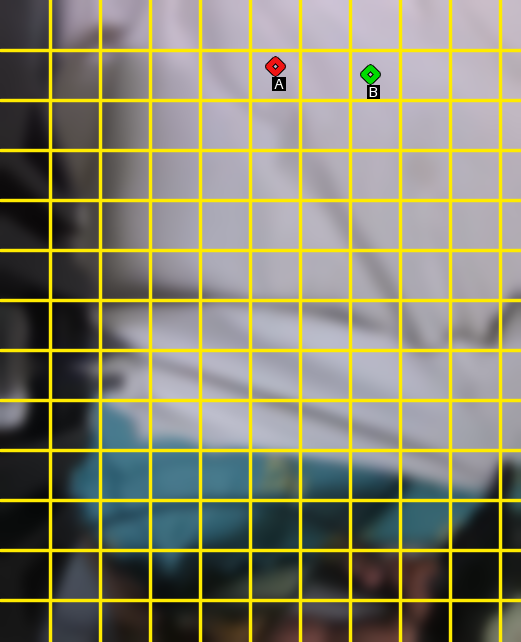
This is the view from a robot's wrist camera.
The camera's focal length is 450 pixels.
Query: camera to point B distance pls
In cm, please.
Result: About 19.9 centimetres
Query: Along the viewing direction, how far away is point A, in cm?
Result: About 18.3 centimetres
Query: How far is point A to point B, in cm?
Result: About 5.1 centimetres
